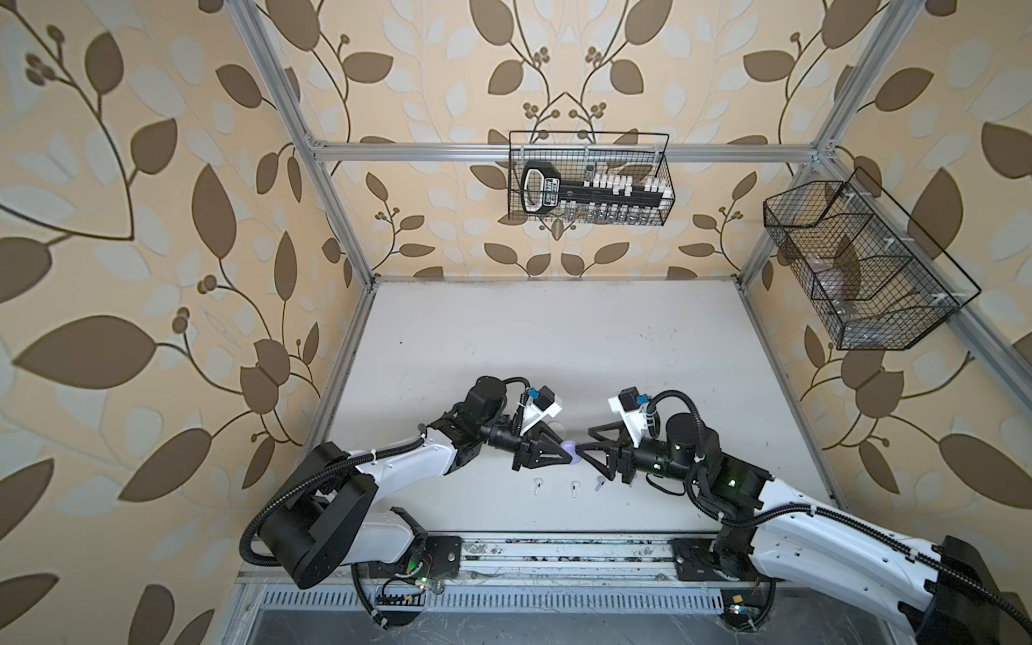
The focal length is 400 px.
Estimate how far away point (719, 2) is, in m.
0.730
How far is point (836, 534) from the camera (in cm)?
48.9
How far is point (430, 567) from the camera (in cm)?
73.9
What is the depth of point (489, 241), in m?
1.156
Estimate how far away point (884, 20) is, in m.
0.738
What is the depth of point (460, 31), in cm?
76.6
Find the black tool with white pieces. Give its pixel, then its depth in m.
(544, 188), 0.847 m
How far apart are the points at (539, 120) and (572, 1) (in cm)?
21.9
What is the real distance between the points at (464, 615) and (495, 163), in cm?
94.7
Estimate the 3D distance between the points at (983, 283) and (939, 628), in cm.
49.2
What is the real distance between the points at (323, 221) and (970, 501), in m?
1.429
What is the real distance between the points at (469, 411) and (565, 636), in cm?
42.6
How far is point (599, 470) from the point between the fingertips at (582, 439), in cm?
6.9
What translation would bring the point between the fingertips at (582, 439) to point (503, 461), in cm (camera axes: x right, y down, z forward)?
-14.4, 3.1, -2.4
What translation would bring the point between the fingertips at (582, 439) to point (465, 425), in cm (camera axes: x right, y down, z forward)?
-20.8, -3.7, -3.9
